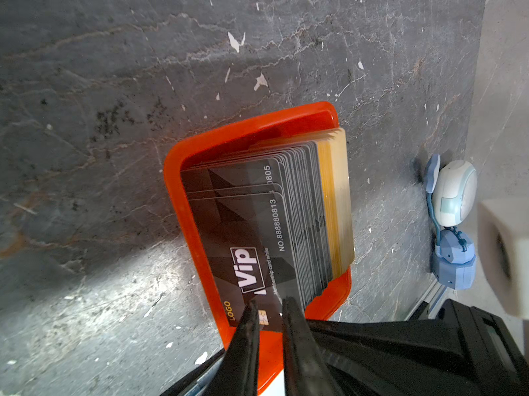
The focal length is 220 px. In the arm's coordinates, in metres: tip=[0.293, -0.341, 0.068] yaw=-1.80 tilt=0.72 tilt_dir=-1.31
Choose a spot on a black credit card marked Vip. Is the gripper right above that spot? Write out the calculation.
Black credit card marked Vip: pixel (249, 275)
Where the gripper would land: (226, 274)
Gap right in the image ≈ 0.009 m
Gap up in the image ≈ 0.000 m
Image right, in the arm's axes = (cos(yaw), sin(yaw)) = (cos(-1.80), sin(-1.80)) = (-0.227, -0.974)
Image up, in the arm's axes = (-sin(yaw), cos(yaw)) = (0.974, -0.227)
Move = gap right × image right + gap up × image up = 0.009 × (-0.227, -0.974) + 0.000 × (0.974, -0.227) = (-0.002, -0.009) m
Goal = tip + move = (0.293, -0.341) + (-0.002, -0.009) = (0.291, -0.350) m
Distance to move = √((-0.002)² + (-0.009)²) = 0.009 m
Lined up (within 0.02 m)? 0.009 < 0.02, so yes
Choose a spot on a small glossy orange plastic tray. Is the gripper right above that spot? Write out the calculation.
Small glossy orange plastic tray: pixel (313, 117)
Where the gripper would land: (226, 274)
Gap right in the image ≈ 0.040 m
Gap up in the image ≈ 0.081 m
Image right, in the arm's axes = (cos(yaw), sin(yaw)) = (cos(-1.80), sin(-1.80)) = (-0.227, -0.974)
Image up, in the arm's axes = (-sin(yaw), cos(yaw)) = (0.974, -0.227)
Move = gap right × image right + gap up × image up = 0.040 × (-0.227, -0.974) + 0.081 × (0.974, -0.227) = (0.070, -0.057) m
Goal = tip + move = (0.293, -0.341) + (0.070, -0.057) = (0.363, -0.398) m
Distance to move = √(0.070² + (-0.057)²) = 0.090 m
Lined up (within 0.02 m)? 0.090 ≥ 0.02, so no
